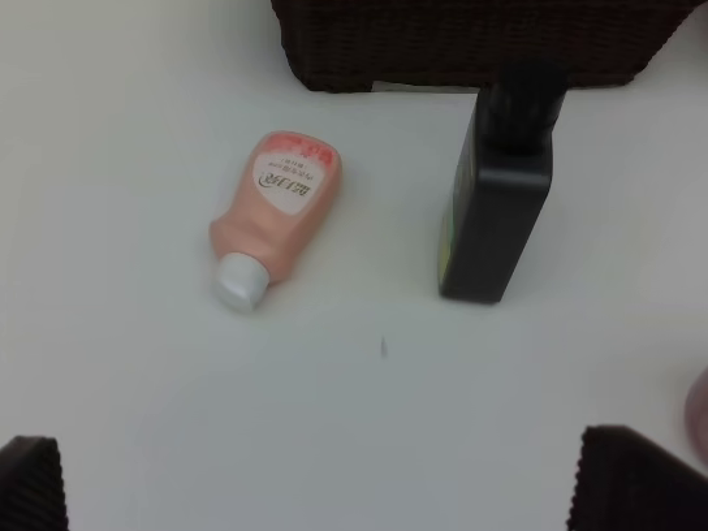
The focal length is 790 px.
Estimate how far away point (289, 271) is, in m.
0.431
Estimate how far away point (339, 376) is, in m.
0.407
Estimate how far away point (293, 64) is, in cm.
52.3
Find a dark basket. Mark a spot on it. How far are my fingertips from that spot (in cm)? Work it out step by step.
Where the fingertips would meet: at (319, 457), depth ≈ 12.4 cm
Dark basket: at (397, 14), depth ≈ 46.7 cm
Ahead = object depth − fingertip depth = 46.7 − 12.4 = 34.3 cm
Right of the fingertips ≈ 5.5 cm
Down from the fingertips ≈ -17.7 cm
Straight-line distance = √(ahead² + right² + down²) = √(34.3² + 5.5² + (-17.7)²) = 39.0 cm
